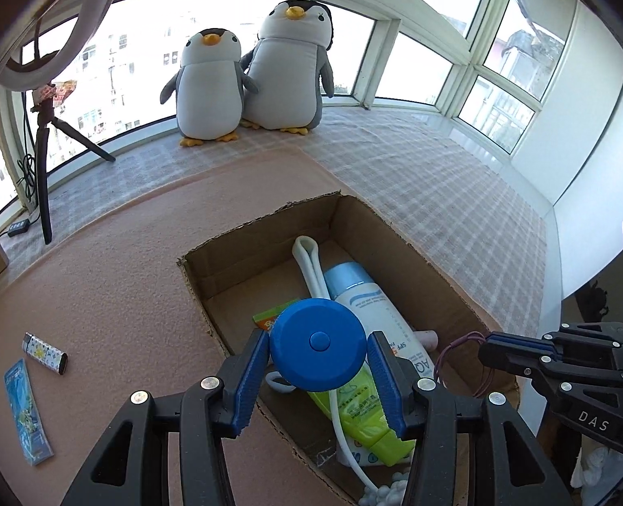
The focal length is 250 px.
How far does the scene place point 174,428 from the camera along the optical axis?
0.191 ft

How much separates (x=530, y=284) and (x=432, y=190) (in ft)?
0.87

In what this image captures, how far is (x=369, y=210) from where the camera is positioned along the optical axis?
0.748ft

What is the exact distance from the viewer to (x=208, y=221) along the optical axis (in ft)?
0.88

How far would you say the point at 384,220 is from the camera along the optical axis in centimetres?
22.1

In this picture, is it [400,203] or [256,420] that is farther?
[400,203]

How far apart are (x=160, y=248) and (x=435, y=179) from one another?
0.50 m

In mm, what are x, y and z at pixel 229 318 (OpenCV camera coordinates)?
(-69, 54, 198)

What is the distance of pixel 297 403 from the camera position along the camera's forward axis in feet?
0.55

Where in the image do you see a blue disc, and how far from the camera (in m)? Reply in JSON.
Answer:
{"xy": [318, 344], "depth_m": 0.114}

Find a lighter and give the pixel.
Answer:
(45, 352)

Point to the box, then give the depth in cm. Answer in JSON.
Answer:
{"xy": [262, 230], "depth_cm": 20.3}

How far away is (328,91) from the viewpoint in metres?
0.42

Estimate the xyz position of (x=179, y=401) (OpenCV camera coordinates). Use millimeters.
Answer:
(-46, 50, 66)

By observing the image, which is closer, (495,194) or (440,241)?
(440,241)

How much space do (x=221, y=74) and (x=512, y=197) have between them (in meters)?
0.82

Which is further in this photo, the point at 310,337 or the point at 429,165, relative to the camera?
the point at 429,165

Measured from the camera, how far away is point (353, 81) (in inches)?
25.65

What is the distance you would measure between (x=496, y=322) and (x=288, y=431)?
283 millimetres

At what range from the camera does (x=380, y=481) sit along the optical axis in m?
0.13
